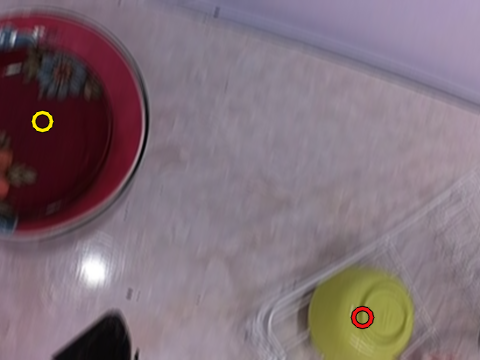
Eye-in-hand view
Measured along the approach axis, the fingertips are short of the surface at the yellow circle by twenty-two centimetres.
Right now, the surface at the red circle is twenty-eight centimetres from the gripper tips.
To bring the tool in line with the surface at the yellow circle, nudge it left.
